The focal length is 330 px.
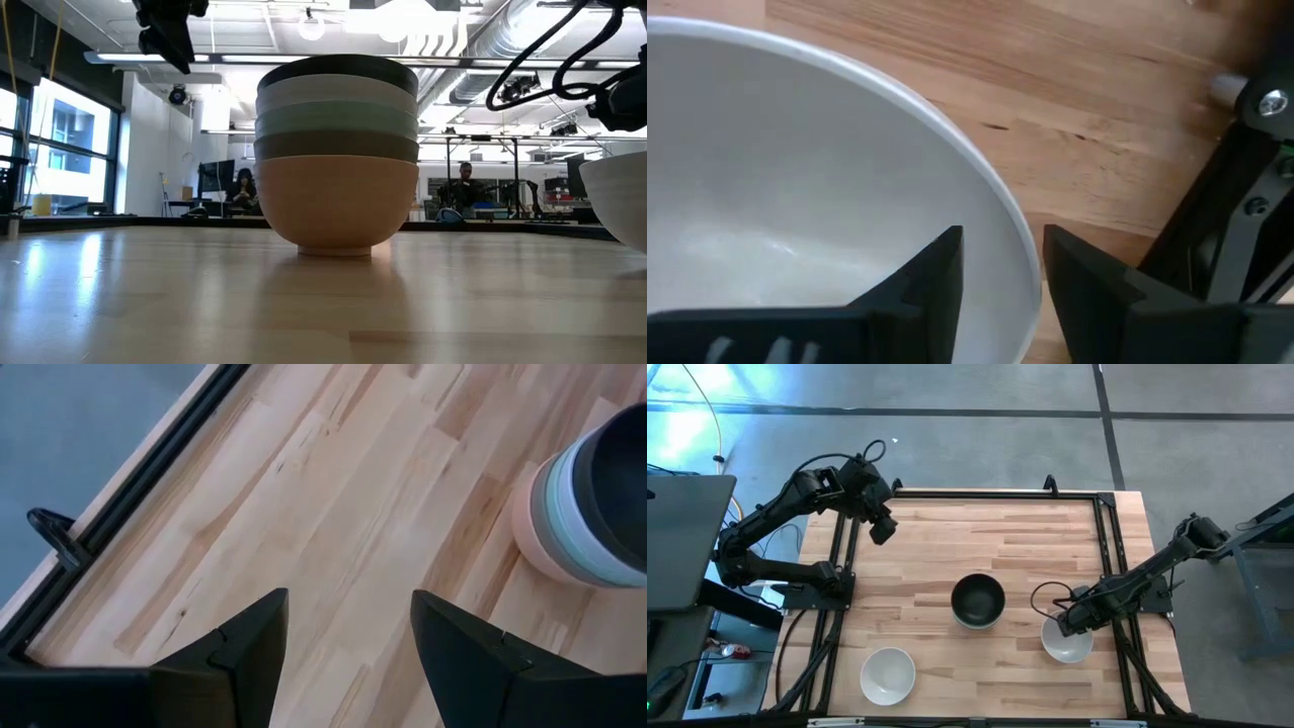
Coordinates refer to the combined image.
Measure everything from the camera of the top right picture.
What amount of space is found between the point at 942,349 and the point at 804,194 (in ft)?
0.342

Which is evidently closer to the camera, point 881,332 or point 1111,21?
point 881,332

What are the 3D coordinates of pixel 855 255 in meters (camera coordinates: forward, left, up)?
(0.161, 0.060, -0.036)

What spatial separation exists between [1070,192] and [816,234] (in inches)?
4.97

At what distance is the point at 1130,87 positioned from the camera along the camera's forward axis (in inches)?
5.70

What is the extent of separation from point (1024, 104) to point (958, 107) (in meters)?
0.029

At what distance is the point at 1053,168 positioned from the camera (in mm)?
162

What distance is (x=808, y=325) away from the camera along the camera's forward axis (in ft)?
0.117

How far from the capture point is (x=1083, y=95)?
0.145 m

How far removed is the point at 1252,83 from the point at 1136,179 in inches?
2.42

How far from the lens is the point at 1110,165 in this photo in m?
0.164

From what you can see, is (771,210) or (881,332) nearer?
(881,332)

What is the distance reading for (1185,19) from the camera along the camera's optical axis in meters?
0.132

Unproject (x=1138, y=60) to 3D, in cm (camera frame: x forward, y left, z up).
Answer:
(13.9, -6.8, 5.2)

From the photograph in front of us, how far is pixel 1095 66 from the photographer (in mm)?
139

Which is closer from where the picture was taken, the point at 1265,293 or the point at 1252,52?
the point at 1252,52

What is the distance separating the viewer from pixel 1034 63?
0.137 metres
